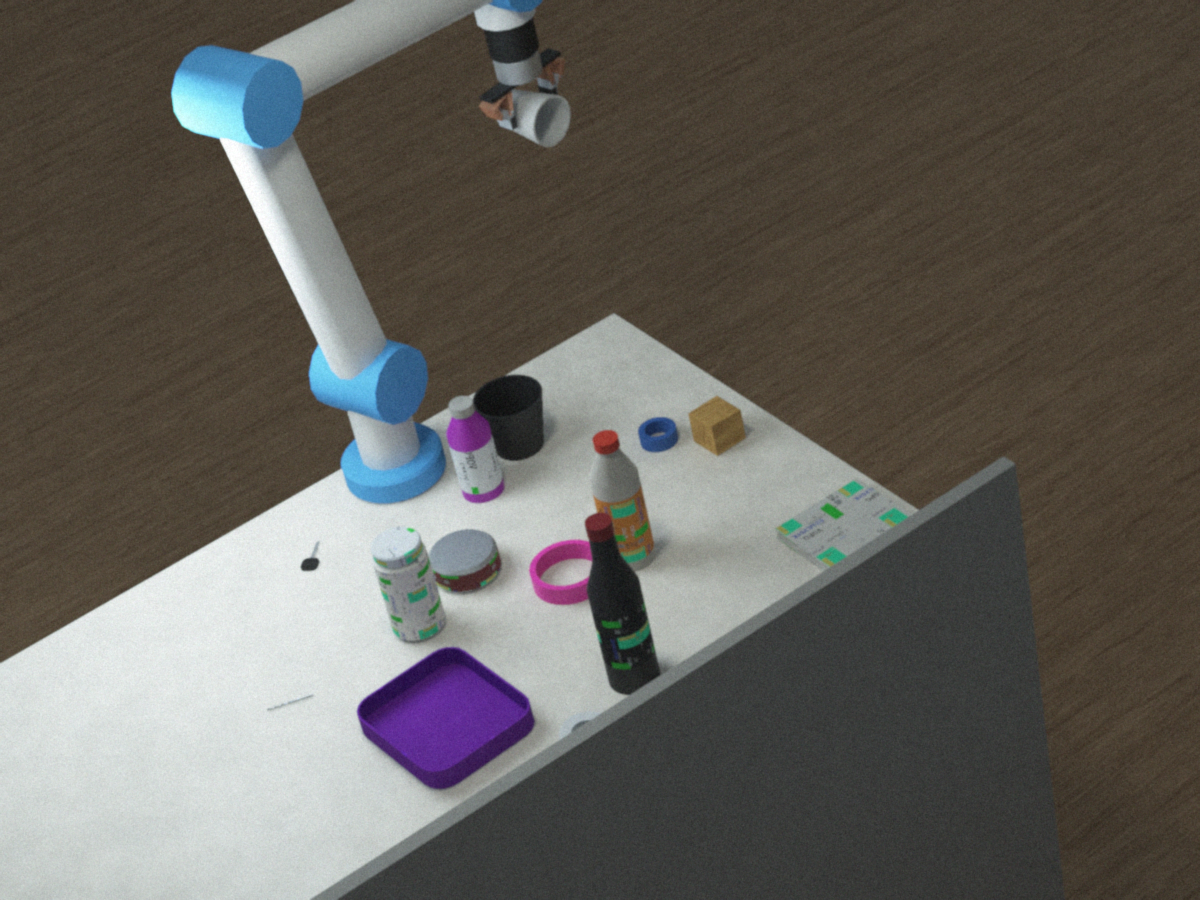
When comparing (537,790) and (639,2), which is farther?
(639,2)

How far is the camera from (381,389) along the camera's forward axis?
3336 millimetres

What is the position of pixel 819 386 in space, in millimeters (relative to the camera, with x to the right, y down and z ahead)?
(382, -111, 4760)

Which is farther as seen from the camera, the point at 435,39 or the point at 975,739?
the point at 435,39

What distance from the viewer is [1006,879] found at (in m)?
3.360

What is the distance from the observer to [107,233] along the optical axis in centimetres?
560.9

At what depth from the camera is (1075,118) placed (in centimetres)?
528.9

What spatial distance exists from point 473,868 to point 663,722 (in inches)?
9.97

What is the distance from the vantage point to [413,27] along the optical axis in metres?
3.248

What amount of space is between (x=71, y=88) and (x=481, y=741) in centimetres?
344.8

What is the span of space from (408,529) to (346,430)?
1.753 meters

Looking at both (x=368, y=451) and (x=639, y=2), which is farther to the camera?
(x=639, y=2)

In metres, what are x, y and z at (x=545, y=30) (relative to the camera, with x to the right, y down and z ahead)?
(-0.119, -0.913, 5.953)

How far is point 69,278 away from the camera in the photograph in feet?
18.035

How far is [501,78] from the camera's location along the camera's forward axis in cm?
348.0

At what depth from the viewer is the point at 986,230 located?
5.044 metres

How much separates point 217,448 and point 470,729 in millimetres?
1965
